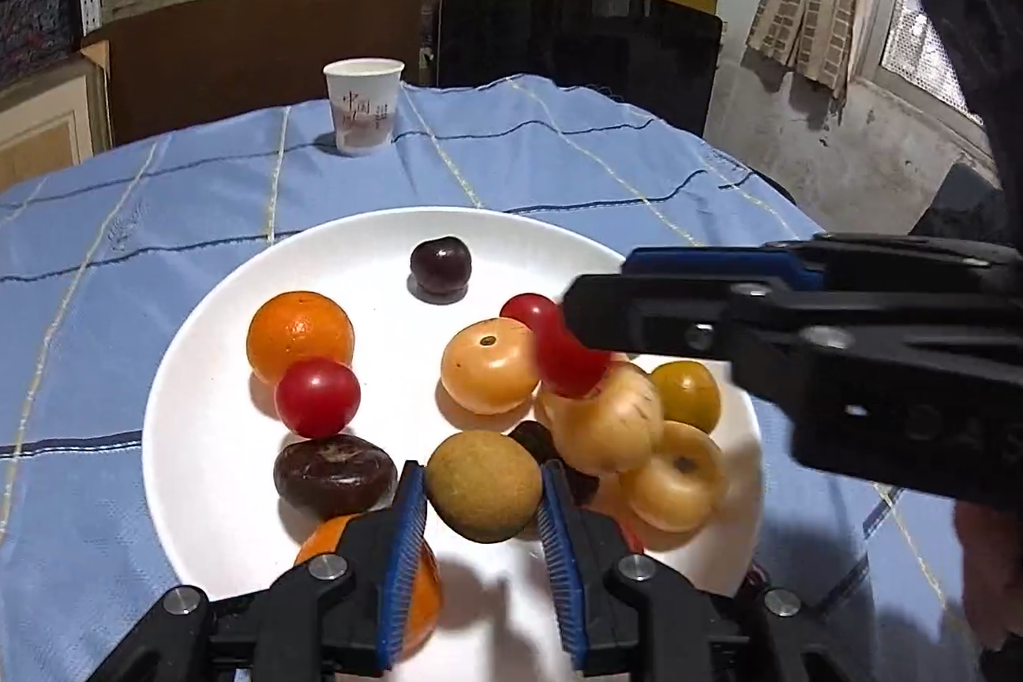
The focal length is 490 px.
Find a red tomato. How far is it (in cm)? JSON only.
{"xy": [318, 390], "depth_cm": 16.1}
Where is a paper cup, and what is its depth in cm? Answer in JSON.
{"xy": [361, 84], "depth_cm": 36.1}
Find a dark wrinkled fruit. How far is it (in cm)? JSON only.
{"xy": [335, 476], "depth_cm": 14.7}
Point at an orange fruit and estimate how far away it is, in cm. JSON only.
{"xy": [296, 326], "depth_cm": 18.1}
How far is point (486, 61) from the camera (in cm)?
111.2
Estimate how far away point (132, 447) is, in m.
0.182
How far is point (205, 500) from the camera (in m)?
0.152
